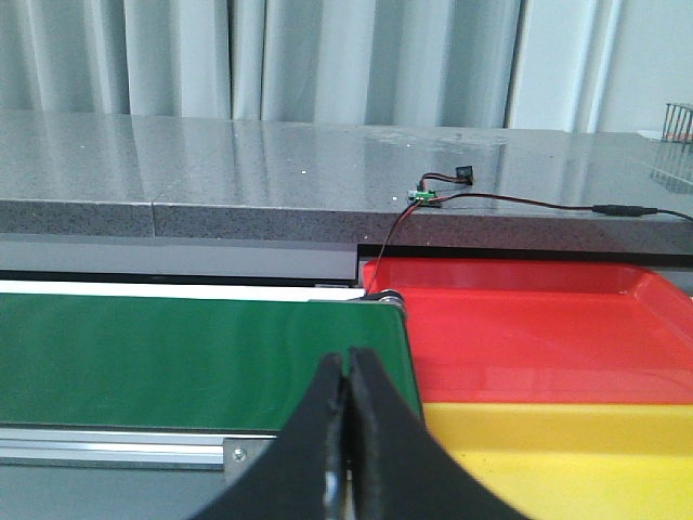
How far apart are the fingertips and the yellow tray at pixel (561, 460) in cm? Tell me briefly.
Something like 30.9 centimeters.
The green conveyor belt at pixel (126, 362): how far in front of the fingers, along the direction the hand points in cm? Tell me briefly.
Still 19.7 centimeters.
Robot self-check: advance 86 centimeters in gripper direction; still short of the red tray at pixel (504, 330)? Yes or no?
No.
How far should you strafe to line up with the green conveyor belt at pixel (126, 362) in cm? Tell me briefly.
About 14.3 centimeters left, I think.
Compute the lateral displacement of the red tray at pixel (504, 330) from the center of the fingertips. Answer in cm. Tell me briefly.
15.2 centimeters right or so.
